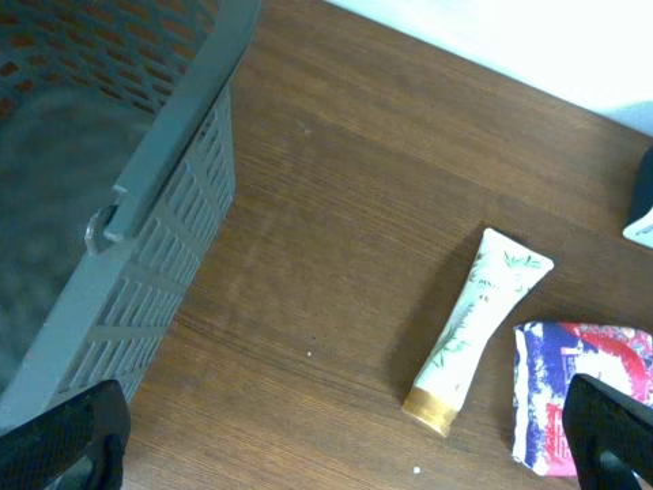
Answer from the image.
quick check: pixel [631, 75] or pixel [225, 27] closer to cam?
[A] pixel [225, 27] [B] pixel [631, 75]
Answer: A
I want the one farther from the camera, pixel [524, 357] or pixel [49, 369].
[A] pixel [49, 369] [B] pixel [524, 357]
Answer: B
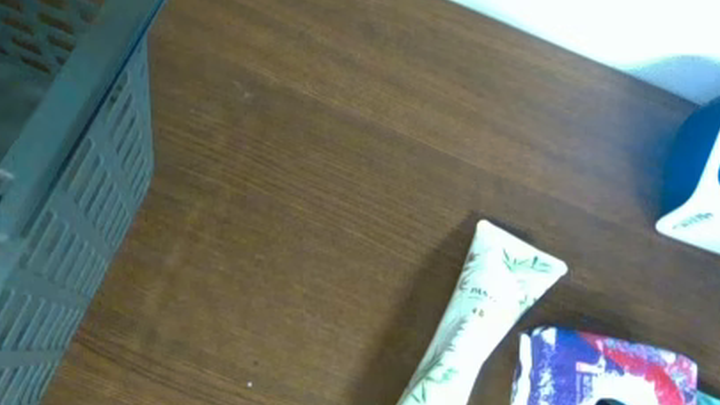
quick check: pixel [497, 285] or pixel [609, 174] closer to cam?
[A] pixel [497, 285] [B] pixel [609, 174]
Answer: A
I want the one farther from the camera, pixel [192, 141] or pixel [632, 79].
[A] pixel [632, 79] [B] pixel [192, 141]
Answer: A
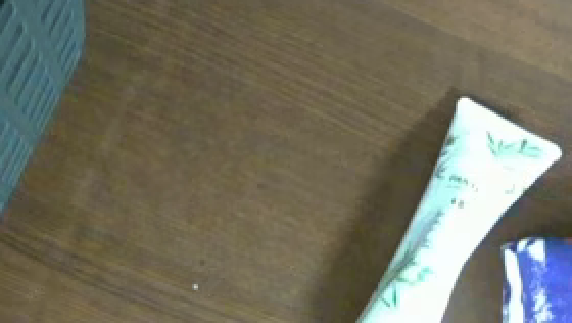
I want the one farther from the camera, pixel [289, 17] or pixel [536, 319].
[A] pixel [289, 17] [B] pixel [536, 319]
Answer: A
